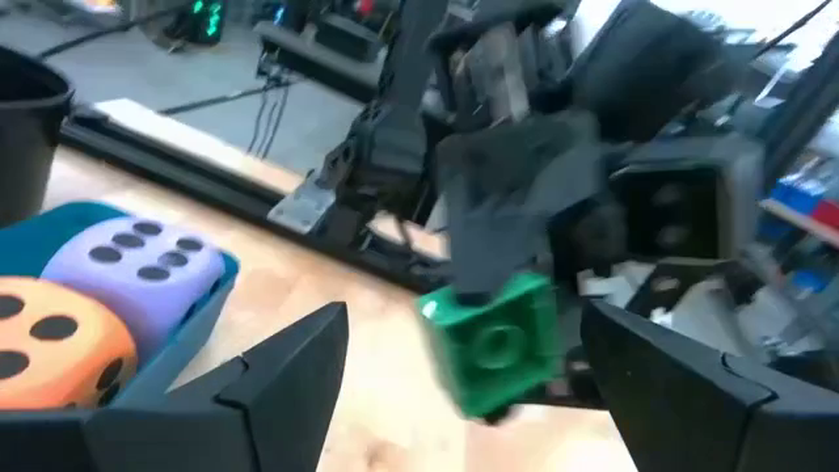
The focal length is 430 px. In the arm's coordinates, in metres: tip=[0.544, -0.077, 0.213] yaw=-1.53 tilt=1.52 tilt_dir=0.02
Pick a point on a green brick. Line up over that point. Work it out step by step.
Green brick: pixel (493, 345)
Spot straight below the gripper: (445, 345)
Offset right in the picture ≈ 0.014 m
Offset up in the picture ≈ 0.005 m
Picture right, in the arm's axes = (cos(yaw), sin(yaw)) = (cos(-1.53), sin(-1.53)) = (0.041, -0.999)
Picture up, in the arm's axes = (-sin(yaw), cos(yaw)) = (0.999, 0.041)
Move = offset right × picture right + offset up × picture up = 0.014 × (0.041, -0.999) + 0.005 × (0.999, 0.041) = (0.006, -0.014) m
Goal = tip + move = (0.544, -0.077) + (0.006, -0.014) = (0.550, -0.091) m
Length of the move = √(0.006² + (-0.014)²) = 0.015 m
Lined up to begin with (within 0.02 m)? 0.015 < 0.02, so yes
